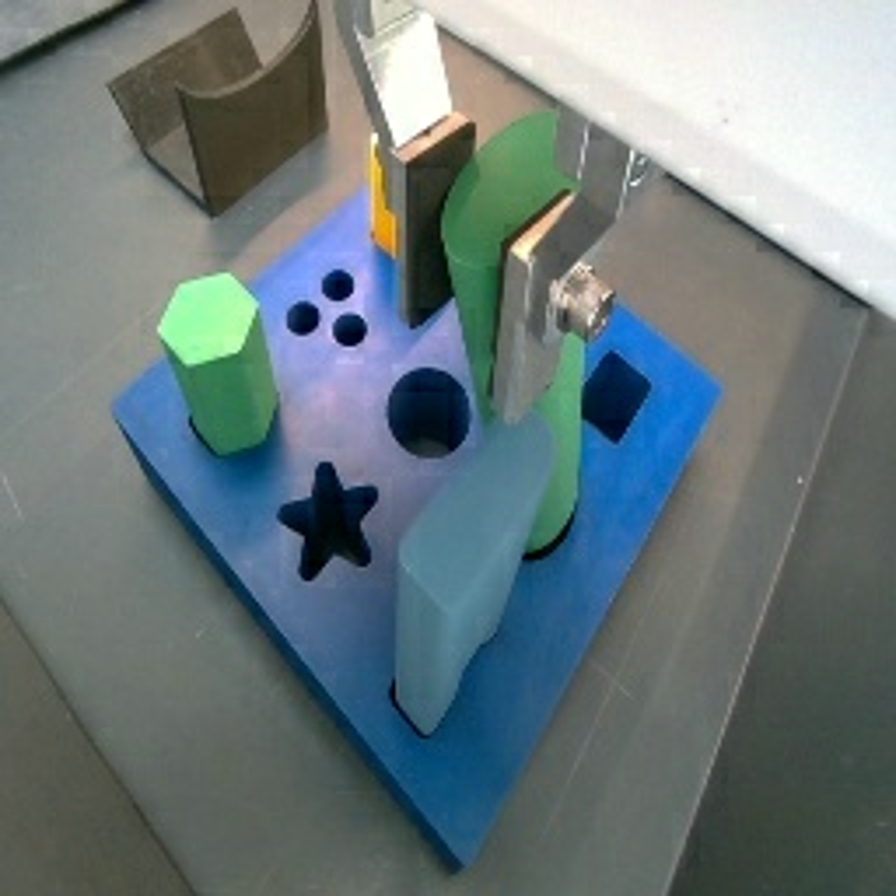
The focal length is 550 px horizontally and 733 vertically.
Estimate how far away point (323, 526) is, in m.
0.267
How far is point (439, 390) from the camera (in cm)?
29.4
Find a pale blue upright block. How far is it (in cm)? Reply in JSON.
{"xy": [460, 596], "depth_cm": 15.0}
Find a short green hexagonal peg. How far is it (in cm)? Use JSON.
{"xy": [218, 365], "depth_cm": 22.4}
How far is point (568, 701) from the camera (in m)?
0.273
